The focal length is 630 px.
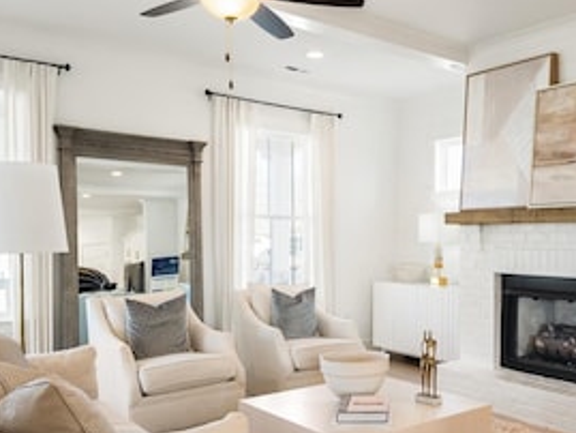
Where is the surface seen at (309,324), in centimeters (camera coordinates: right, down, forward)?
(19, 86, 496)

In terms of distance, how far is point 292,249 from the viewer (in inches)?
246

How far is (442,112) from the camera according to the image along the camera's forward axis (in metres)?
6.33

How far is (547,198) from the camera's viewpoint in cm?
408

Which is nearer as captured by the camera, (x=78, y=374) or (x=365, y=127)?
(x=78, y=374)

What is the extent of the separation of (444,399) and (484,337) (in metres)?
1.55

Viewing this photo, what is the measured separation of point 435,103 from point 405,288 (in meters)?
1.97

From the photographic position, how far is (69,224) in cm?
522

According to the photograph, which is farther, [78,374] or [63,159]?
[63,159]

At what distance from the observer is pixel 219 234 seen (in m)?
5.71

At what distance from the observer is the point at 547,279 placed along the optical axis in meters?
4.20

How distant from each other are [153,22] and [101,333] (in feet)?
7.30

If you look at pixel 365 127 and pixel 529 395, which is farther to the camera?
pixel 365 127

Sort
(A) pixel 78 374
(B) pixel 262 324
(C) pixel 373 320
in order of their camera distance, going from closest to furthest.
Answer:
(A) pixel 78 374, (B) pixel 262 324, (C) pixel 373 320

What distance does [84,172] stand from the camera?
5318 mm

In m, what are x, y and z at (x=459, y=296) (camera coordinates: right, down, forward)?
(1.51, 0.71, 5.30)

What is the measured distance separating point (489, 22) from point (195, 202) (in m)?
2.85

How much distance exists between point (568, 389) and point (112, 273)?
11.9ft

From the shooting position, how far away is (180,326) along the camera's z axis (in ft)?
14.8

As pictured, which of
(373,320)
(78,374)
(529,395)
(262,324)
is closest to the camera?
(78,374)

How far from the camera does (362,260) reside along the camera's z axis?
661cm

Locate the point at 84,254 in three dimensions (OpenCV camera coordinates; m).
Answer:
(-1.50, 0.31, 5.30)

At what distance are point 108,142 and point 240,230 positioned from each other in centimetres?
130
